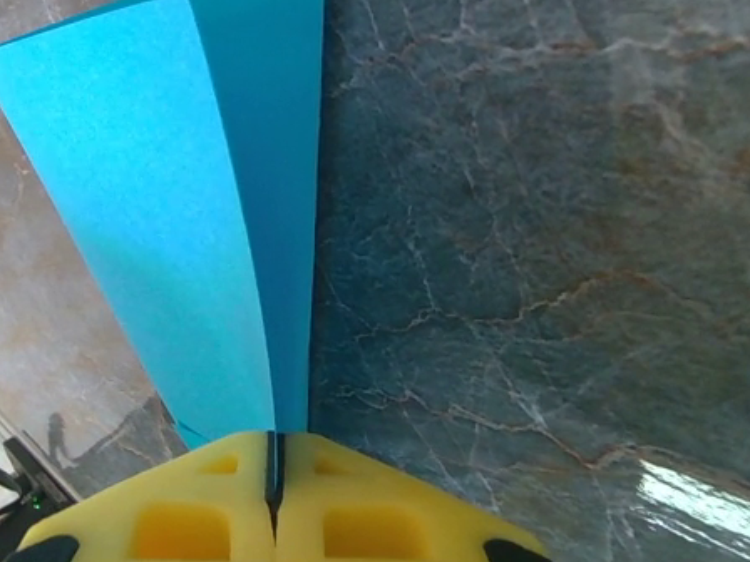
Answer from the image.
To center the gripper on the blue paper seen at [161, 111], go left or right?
left
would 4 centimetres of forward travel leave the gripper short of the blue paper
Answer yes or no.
no
